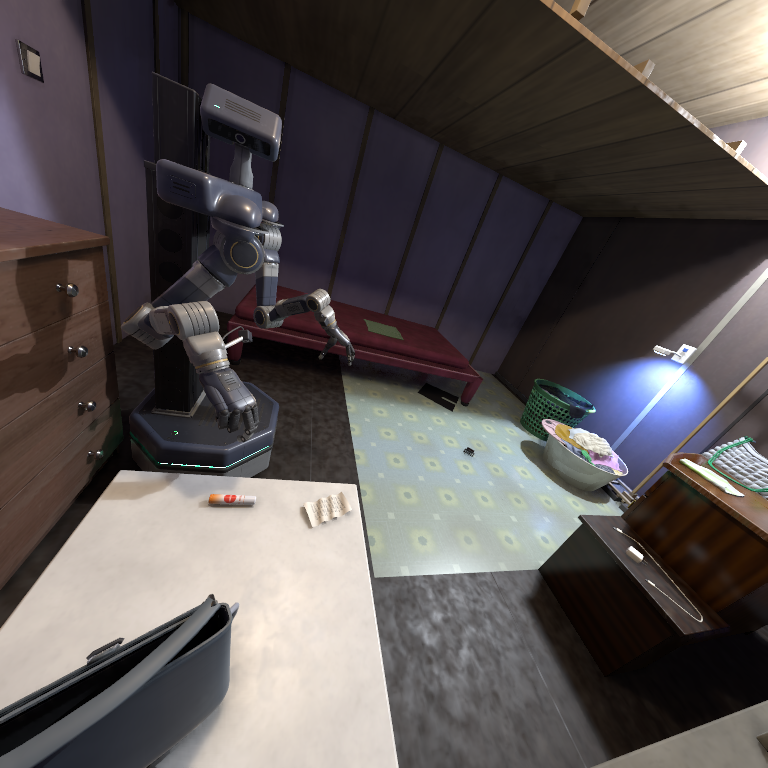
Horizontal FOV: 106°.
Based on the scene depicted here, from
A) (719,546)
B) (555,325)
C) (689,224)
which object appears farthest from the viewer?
(555,325)

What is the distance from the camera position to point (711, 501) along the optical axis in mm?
1011

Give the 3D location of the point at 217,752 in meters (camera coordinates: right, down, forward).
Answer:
(-0.192, 0.426, 0.331)

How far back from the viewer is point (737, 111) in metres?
1.841

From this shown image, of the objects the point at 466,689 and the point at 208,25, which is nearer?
the point at 466,689

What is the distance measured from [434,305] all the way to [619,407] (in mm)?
1860

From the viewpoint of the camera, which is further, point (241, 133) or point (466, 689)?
point (466, 689)

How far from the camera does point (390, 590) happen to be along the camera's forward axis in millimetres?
1025

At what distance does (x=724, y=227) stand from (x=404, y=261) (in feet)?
7.330

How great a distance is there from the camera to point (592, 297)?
266.3 centimetres

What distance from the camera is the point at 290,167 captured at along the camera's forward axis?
2.244 metres

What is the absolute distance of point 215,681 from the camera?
317 millimetres

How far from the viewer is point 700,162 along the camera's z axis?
141.6cm

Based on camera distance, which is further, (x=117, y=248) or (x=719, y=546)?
(x=117, y=248)

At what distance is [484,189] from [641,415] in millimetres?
2287

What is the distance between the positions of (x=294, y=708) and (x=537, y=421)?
2.575 m

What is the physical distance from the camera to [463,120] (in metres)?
1.854

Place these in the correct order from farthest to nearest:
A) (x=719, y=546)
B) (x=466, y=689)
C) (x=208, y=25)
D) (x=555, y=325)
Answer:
(x=555, y=325) > (x=208, y=25) > (x=719, y=546) > (x=466, y=689)

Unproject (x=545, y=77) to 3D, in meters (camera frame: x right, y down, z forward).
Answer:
(0.696, -1.321, 1.234)

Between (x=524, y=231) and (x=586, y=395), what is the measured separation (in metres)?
1.702

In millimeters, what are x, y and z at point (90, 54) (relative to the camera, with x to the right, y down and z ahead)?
(-1225, -1375, 1195)

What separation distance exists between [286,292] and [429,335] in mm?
1343

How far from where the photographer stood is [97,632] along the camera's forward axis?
381 mm
